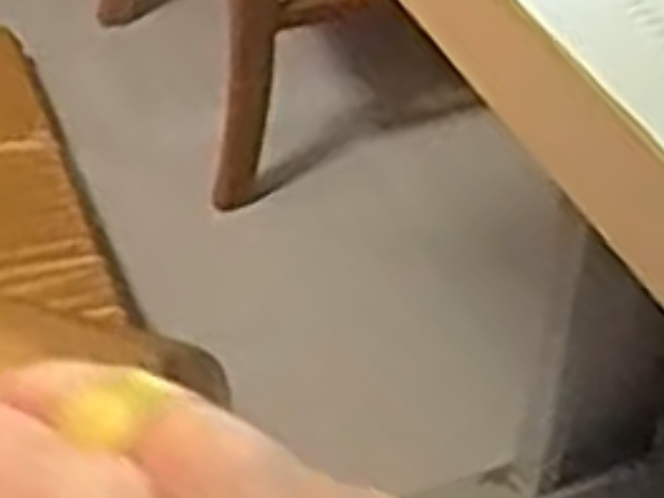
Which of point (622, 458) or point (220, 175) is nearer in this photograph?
point (622, 458)

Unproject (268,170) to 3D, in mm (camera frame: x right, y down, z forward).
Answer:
(-62, -76, 1517)

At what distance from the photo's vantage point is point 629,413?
1098mm

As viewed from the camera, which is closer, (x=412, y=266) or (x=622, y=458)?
(x=622, y=458)

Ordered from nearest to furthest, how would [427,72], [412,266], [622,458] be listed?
1. [622,458]
2. [412,266]
3. [427,72]

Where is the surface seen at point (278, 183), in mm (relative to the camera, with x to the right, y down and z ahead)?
(-52, -64, 1519)

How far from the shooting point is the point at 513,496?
1.118m

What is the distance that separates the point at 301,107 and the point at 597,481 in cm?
59.5

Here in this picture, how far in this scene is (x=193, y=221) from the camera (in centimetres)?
149.0

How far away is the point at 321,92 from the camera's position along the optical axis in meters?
1.604

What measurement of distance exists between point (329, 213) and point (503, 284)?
0.181m

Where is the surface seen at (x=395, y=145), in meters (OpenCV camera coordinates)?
(0.064, -0.105, 1.586)

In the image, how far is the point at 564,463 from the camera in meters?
1.112

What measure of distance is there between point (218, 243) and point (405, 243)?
0.182 m

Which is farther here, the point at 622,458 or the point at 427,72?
the point at 427,72

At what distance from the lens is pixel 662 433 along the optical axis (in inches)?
44.41

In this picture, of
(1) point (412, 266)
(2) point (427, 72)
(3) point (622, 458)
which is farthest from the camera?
(2) point (427, 72)

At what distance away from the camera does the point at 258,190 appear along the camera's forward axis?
59.22 inches

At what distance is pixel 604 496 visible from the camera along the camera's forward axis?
3.764 ft

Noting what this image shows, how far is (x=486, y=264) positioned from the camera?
1510 millimetres

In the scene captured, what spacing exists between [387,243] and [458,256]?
6.9cm

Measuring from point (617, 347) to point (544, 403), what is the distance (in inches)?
2.67

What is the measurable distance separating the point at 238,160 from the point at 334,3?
0.183 m
